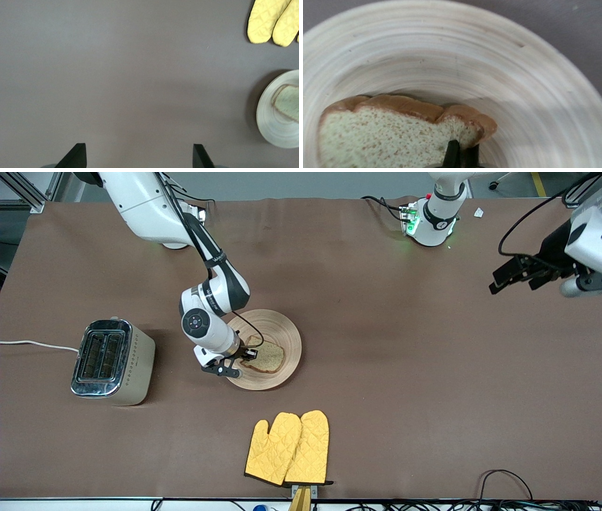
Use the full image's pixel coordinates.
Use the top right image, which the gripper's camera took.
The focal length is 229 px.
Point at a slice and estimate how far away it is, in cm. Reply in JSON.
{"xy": [382, 137], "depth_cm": 16.6}
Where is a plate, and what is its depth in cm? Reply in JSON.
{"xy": [536, 81], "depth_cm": 16.5}
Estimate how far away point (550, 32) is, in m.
0.17
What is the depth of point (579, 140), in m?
0.17
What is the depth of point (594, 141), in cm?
16.8
